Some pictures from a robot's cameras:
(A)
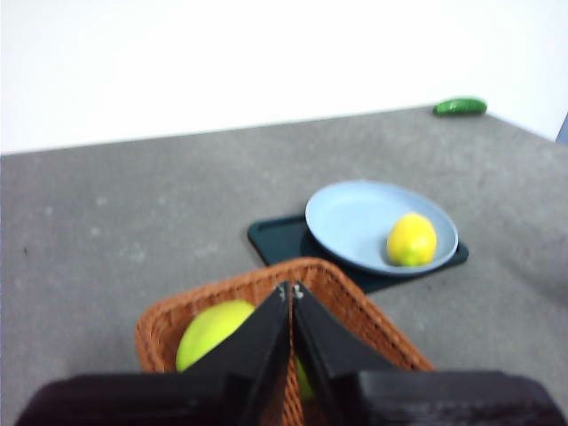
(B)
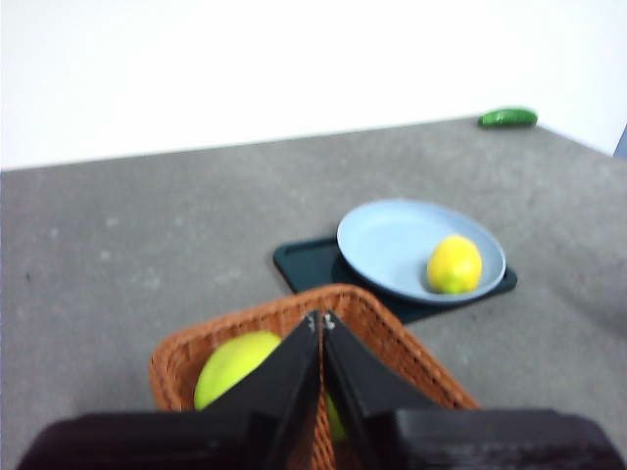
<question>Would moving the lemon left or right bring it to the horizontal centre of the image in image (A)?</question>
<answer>left</answer>
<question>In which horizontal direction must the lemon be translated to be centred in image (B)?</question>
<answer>left</answer>
